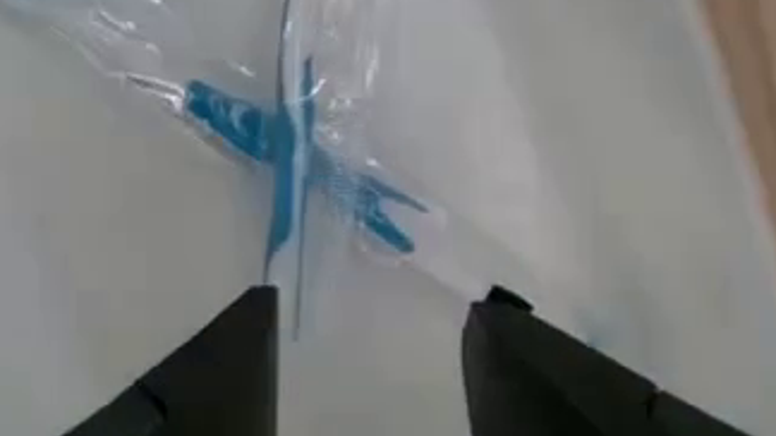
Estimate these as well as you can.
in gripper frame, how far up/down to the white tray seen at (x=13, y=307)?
33 mm down

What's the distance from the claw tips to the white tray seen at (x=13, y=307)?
about 104 mm

